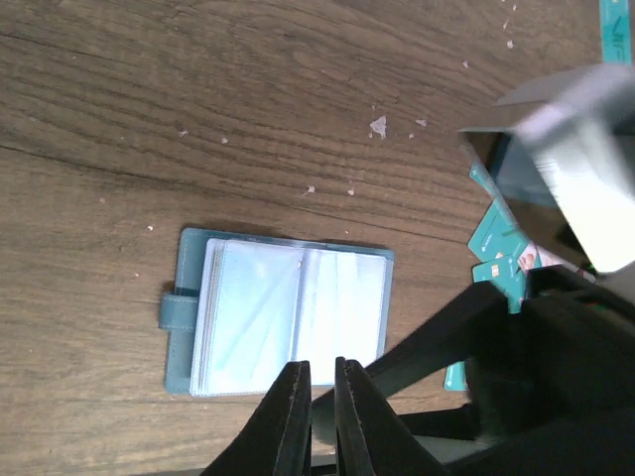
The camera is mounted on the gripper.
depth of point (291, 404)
roughly 6.9 centimetres
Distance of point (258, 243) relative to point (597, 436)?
roughly 20.4 centimetres
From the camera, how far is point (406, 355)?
roughly 12.7 centimetres
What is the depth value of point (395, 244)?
roughly 31.4 centimetres
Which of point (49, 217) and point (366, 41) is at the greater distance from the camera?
point (366, 41)
